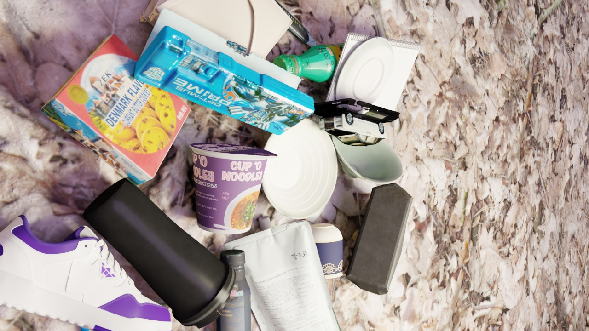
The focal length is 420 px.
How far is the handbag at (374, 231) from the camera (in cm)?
86.6
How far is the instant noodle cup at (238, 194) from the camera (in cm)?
64.1
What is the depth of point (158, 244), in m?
0.531
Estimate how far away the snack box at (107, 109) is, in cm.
54.7
